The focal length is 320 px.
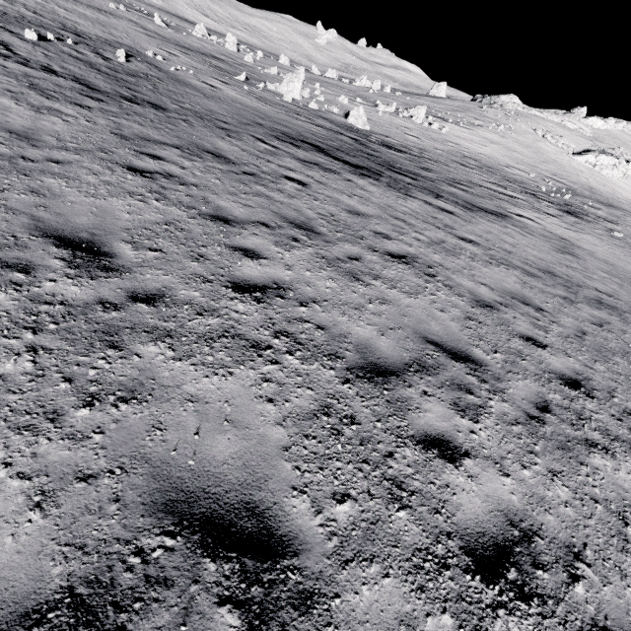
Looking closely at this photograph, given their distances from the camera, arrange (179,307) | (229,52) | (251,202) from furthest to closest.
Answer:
(229,52) > (251,202) > (179,307)

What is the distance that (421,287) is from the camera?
6.58 m

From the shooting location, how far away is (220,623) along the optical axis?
2004 mm

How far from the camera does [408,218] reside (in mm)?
10070

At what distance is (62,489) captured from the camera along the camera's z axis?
225cm

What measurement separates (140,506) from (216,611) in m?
0.87

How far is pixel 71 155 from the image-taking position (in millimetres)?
6102

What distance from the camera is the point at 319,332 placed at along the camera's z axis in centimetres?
444

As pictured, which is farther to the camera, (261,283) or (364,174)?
(364,174)

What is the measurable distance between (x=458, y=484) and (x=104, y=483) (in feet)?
10.7

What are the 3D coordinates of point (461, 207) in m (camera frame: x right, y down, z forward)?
(6.49, -4.79, 13.98)

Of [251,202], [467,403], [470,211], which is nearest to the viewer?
[467,403]

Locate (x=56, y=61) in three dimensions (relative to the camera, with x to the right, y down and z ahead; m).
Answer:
(-8.88, -8.71, 10.83)

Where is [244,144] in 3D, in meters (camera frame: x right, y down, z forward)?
(-2.37, -5.67, 10.46)

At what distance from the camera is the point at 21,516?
2080 mm

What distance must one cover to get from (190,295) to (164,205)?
8.51ft

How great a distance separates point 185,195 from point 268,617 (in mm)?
6531

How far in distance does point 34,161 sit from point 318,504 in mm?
7133

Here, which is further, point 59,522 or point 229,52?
point 229,52

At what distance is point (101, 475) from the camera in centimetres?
238

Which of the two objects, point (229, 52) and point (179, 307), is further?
point (229, 52)

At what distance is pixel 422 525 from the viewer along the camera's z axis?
2.88 metres

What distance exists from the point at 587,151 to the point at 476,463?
6771 centimetres
